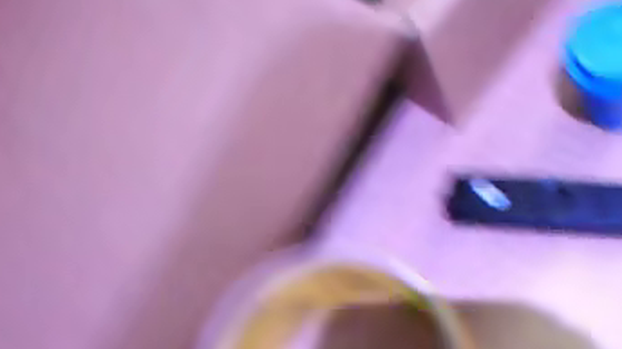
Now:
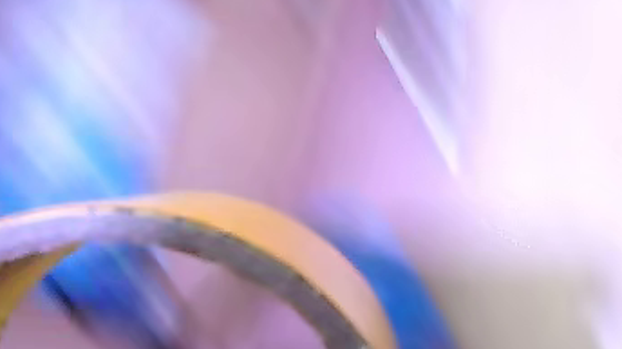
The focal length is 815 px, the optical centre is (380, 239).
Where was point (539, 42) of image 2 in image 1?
out of view
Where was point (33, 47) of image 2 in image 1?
out of view
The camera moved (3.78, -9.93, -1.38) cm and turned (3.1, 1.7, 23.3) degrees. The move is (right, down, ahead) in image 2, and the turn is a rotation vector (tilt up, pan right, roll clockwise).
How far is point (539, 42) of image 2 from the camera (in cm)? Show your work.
In image 1: out of view, so can't triangulate
Estimated depth ≈ 33.7 cm
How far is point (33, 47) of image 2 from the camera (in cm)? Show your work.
In image 1: out of view, so can't triangulate
Estimated depth ≈ 43.2 cm
